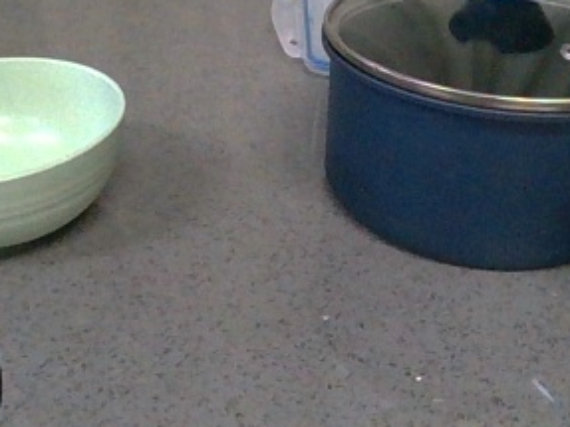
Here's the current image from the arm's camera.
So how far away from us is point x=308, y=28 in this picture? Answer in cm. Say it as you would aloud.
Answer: fifty-six centimetres
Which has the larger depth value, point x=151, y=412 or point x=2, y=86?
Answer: point x=2, y=86
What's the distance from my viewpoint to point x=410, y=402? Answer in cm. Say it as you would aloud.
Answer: thirty centimetres
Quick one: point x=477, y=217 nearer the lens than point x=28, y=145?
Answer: yep
